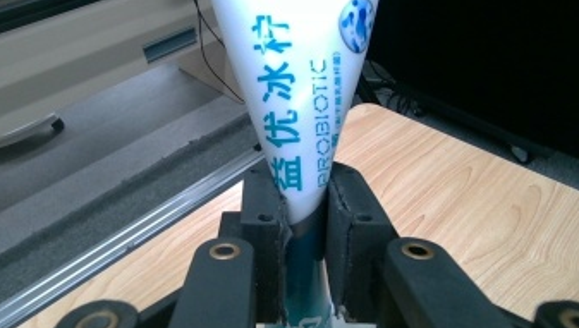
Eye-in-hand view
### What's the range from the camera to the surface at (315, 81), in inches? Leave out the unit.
3.1

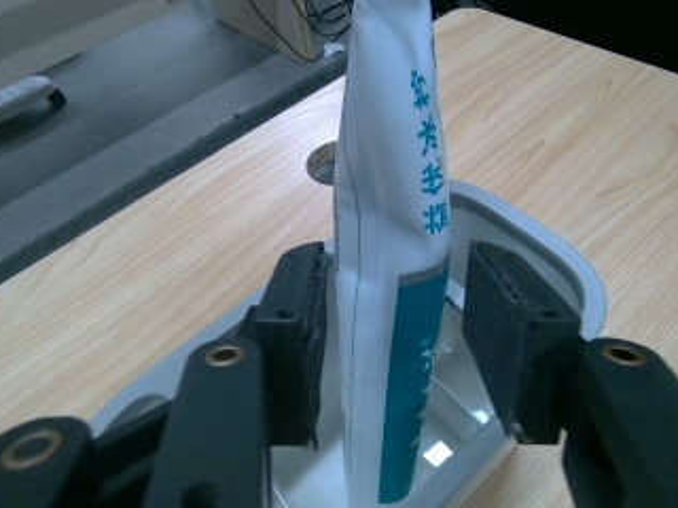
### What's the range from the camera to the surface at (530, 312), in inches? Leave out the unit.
2.8

